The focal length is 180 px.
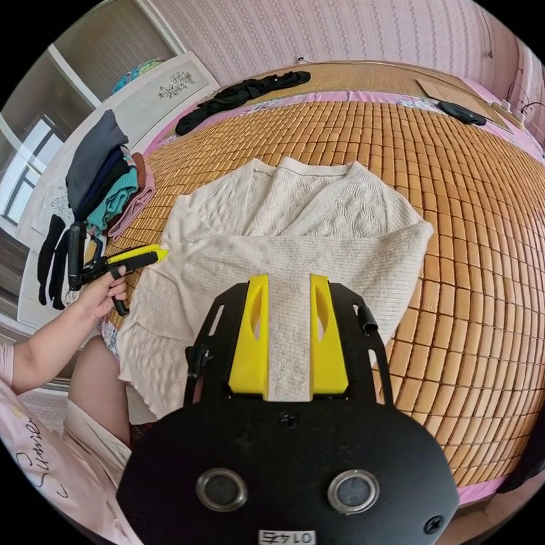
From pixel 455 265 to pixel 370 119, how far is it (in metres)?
0.396

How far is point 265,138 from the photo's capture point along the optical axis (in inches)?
15.84

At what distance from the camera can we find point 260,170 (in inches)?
13.59

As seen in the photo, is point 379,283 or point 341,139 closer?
point 379,283

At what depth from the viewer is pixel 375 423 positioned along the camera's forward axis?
0.038 metres

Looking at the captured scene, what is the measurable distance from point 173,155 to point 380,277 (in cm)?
85.9

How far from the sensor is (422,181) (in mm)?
216

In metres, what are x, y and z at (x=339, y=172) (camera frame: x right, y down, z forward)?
(0.110, -0.169, 0.271)

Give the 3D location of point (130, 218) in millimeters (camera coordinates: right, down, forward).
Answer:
(-481, -180, 507)

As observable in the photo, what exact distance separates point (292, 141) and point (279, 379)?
456 millimetres

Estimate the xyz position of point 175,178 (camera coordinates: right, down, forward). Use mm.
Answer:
(-307, -291, 495)

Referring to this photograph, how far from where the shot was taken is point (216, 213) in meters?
0.343

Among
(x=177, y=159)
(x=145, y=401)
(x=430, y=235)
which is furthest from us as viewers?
(x=177, y=159)

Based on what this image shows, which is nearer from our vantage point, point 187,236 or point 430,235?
point 430,235

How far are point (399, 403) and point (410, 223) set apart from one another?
22.0cm

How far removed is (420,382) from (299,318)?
0.159 metres

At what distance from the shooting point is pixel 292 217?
0.891ft

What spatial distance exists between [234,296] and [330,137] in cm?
40.0

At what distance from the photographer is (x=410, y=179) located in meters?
0.225

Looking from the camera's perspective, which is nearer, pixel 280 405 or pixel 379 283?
pixel 280 405

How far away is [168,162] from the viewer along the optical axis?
0.609 m

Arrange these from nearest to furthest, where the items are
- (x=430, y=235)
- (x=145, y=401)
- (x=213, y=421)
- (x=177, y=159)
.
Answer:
1. (x=213, y=421)
2. (x=430, y=235)
3. (x=145, y=401)
4. (x=177, y=159)

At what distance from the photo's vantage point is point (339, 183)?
9.83 inches
